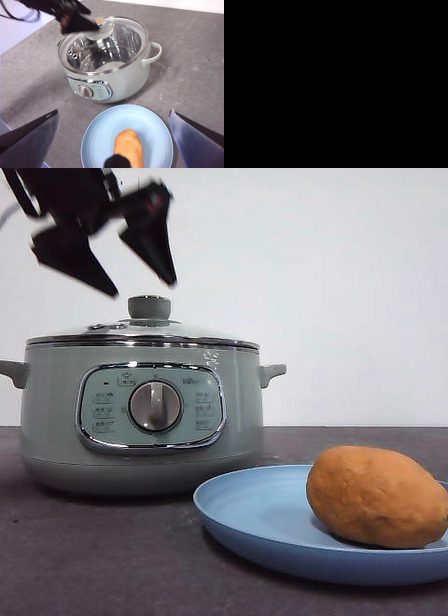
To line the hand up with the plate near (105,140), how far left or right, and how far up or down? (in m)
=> Left: 0.022 metres and down: 0.193 metres.
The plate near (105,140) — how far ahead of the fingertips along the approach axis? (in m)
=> 0.190 metres.
